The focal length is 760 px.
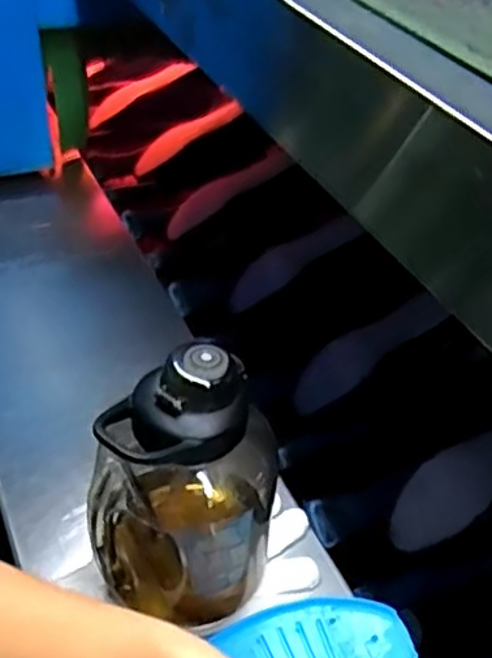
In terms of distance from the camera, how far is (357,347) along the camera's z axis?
837 mm

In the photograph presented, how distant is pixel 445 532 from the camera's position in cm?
68.9

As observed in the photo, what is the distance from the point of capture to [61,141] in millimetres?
1077

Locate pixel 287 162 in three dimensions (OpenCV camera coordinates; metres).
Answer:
(0.058, -0.234, 1.058)

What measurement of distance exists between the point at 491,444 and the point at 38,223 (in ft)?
1.88

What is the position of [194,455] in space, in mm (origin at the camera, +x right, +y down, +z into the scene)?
(-33, 81, 489)

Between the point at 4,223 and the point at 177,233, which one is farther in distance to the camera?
the point at 177,233

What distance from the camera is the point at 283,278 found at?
948 mm

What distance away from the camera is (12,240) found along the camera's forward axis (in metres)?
0.89

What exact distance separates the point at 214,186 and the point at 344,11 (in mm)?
613

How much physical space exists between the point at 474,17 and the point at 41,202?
0.69 metres

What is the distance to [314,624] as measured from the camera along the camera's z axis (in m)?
0.57

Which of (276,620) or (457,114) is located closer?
(457,114)

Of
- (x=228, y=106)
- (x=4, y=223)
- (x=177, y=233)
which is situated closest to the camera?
(x=4, y=223)

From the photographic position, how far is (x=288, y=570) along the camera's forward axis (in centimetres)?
62.2

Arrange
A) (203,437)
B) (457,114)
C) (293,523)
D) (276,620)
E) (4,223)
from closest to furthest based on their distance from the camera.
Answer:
(457,114) → (203,437) → (276,620) → (293,523) → (4,223)

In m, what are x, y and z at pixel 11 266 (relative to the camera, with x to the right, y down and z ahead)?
(-0.267, -0.071, 0.879)

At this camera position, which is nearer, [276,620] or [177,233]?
[276,620]

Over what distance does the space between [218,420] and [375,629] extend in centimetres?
21.6

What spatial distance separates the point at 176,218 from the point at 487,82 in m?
0.69

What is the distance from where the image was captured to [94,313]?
3.031ft

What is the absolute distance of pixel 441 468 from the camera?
28.66 inches

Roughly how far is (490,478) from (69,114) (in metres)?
0.74
